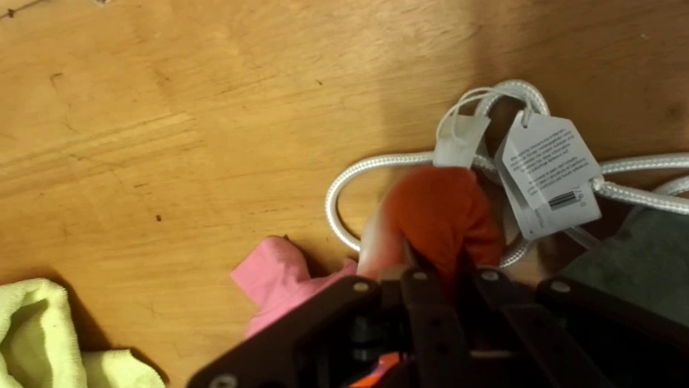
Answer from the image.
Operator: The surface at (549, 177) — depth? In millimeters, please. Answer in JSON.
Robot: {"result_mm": 174}
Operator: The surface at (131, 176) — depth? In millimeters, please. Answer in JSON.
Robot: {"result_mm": 281}
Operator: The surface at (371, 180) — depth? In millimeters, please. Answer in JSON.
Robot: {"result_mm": 226}
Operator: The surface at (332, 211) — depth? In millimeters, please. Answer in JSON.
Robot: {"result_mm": 238}
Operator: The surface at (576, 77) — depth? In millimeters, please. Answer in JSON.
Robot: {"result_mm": 177}
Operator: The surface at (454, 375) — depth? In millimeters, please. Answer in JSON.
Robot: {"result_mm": 78}
